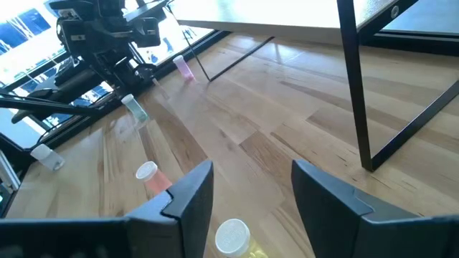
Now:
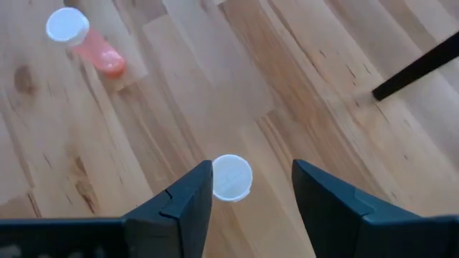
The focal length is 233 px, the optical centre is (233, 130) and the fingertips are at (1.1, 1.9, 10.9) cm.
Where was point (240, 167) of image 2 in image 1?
[237, 226]
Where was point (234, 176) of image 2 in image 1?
[233, 234]
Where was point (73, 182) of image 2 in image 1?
out of view
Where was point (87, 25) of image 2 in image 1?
[156, 168]
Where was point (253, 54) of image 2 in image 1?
[264, 166]
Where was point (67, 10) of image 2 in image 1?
[148, 163]
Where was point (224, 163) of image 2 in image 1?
[226, 226]
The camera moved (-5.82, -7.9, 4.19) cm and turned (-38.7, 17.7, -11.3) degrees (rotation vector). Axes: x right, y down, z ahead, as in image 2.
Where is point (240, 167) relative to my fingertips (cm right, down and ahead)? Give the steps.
In image 1: (237, 226)
Lens distortion: small
With the camera's turn undone = (237, 226) rotated by (38.7, -17.7, 11.3) degrees = (158, 53)
Disparity in y = 53 - 167 = -114 px
Pixels from centre = 53 - 130 = -77 px
Depth = (focal length × move down - pixels from centre × move ahead) / disparity = (233 × (-7.9) - (-77) × 4.19) / (-114) = (-1840.7 - (-322.63)) / (-114) = -1518.07 / (-114) = 13.3 cm
Right of the camera = (x - centre x) × depth / focal length = (240 - 233) × 13.3 / 233 = 0.4 cm
Down from the camera = (y - centre y) × depth / focal length = (167 - 130) × 13.3 / 233 = 2.1 cm
From the fingertips = (right, down, depth) - fingertips = (0.4, 2.1, 13.3) - (1.1, 1.9, 10.9) = (-0.7, 0.2, 2.4) cm
Between the fingers? no
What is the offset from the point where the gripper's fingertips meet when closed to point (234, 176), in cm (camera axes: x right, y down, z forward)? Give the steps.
In image 1: (233, 234)
Lens distortion: small
With the camera's turn undone = (233, 234) rotated by (38.7, -17.7, 11.3) degrees = (154, 60)
Disparity in y = 60 - 176 = -116 px
Pixels from centre = 60 - 130 = -70 px
Depth = (focal length × move down - pixels from centre × move ahead) / disparity = (233 × (-7.9) - (-70) × 4.19) / (-116) = (-1840.7 - (-293.3)) / (-116) = -1547.4 / (-116) = 13.3 cm
Right of the camera = (x - centre x) × depth / focal length = (234 - 233) × 13.3 / 233 = 0.1 cm
Down from the camera = (y - centre y) × depth / focal length = (176 - 130) × 13.3 / 233 = 2.6 cm
From the fingertips = (right, down, depth) - fingertips = (0.1, 2.6, 13.3) - (1.1, 1.9, 10.9) = (-1.0, 0.7, 2.4) cm
Between the fingers? no
